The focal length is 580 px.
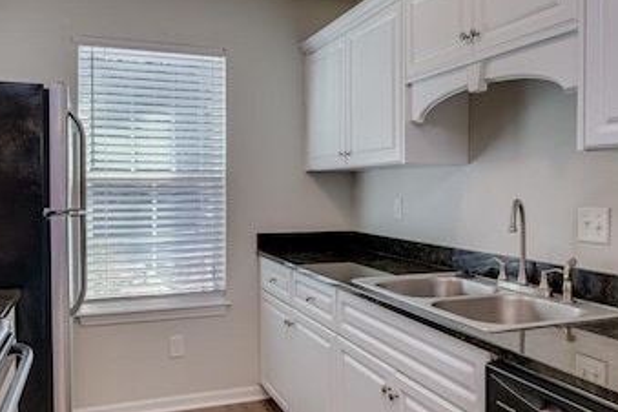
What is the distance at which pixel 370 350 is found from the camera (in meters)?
2.13

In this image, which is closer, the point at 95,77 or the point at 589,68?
the point at 589,68

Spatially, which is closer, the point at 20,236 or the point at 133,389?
the point at 20,236

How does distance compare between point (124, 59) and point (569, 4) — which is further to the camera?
point (124, 59)

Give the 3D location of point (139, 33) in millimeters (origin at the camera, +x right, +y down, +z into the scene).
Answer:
(-954, -974, 3222)

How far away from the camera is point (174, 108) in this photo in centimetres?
333

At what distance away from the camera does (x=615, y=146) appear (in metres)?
1.53

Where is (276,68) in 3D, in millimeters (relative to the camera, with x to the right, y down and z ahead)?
(-202, -853, 3521)

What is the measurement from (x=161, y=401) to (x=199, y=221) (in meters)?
1.04

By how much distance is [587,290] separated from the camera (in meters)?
1.97

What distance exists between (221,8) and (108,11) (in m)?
0.64

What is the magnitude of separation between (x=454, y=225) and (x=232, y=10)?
1842mm

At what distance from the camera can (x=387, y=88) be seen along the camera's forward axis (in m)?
2.58

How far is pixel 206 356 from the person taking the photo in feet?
11.3

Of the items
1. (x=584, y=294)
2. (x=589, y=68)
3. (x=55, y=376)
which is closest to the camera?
(x=589, y=68)

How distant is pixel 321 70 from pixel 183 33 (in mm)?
829

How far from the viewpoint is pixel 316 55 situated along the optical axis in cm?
340

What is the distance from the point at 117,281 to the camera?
3.26m

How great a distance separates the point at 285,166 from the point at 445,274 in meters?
1.39

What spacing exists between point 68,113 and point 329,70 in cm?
145

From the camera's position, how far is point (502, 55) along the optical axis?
6.18 ft

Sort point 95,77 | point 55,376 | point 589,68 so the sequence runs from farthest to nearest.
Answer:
point 95,77 → point 55,376 → point 589,68

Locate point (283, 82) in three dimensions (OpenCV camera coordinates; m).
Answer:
(-0.16, -0.77, 3.54)
